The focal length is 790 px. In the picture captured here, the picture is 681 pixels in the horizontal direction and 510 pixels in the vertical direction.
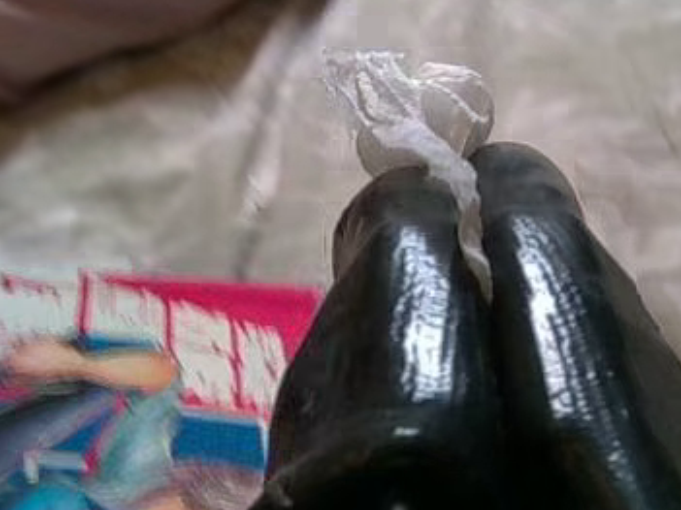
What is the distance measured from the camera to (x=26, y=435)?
0.849 feet

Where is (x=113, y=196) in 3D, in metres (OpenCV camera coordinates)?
(-0.096, -0.025, 0.348)

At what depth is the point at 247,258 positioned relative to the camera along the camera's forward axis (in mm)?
306

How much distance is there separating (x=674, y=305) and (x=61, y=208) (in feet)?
0.824

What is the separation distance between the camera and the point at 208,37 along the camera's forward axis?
1.380ft

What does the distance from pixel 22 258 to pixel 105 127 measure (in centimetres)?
8.5

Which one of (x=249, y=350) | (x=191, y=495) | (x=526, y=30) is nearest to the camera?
(x=191, y=495)

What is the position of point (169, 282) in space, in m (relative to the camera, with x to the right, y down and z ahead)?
(-0.061, 0.010, 0.294)

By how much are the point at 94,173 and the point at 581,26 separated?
24.2 centimetres

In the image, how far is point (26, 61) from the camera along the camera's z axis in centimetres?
39.5

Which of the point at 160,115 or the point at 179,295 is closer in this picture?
the point at 179,295

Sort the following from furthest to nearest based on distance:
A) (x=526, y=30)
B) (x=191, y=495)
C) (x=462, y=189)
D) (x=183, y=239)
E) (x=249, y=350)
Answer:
(x=526, y=30), (x=183, y=239), (x=249, y=350), (x=191, y=495), (x=462, y=189)

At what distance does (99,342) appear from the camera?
0.281 m

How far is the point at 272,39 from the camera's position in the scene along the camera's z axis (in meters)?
0.410

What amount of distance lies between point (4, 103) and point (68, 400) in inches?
8.11

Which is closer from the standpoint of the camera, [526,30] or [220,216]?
[220,216]

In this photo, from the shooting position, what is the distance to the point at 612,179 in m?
0.303

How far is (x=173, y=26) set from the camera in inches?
16.32

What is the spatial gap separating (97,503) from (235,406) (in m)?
0.046

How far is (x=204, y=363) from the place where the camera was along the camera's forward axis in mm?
266

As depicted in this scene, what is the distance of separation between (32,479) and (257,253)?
4.25 inches

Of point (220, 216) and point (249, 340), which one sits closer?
point (249, 340)

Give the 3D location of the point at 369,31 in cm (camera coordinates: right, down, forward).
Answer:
(1.5, -11.5, 40.1)
